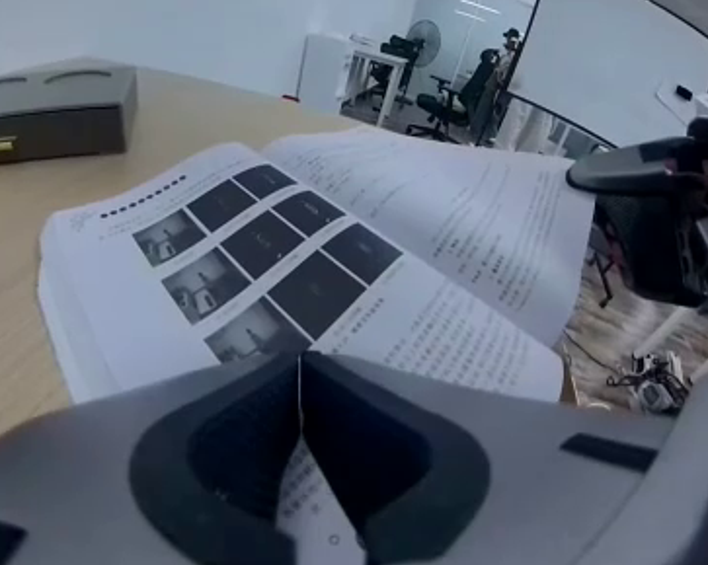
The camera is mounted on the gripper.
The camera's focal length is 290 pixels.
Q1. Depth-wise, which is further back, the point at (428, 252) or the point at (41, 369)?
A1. The point at (428, 252).

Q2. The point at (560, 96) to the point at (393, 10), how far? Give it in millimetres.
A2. 3368 millimetres.

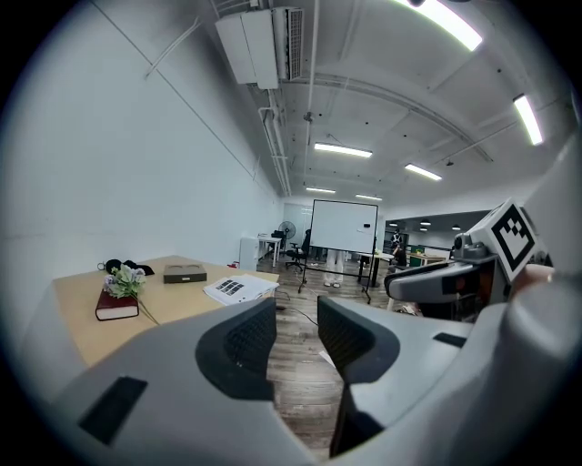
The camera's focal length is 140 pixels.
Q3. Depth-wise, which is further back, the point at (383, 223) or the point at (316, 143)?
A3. The point at (383, 223).

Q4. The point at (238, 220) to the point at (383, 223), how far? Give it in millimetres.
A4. 5470 millimetres.

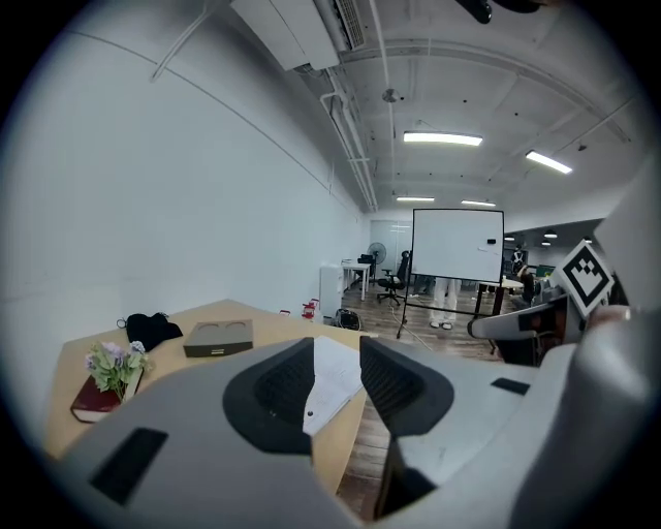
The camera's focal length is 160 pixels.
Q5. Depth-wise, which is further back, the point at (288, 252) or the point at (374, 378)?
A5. The point at (288, 252).

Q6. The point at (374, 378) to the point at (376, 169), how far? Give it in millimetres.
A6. 5382 millimetres.

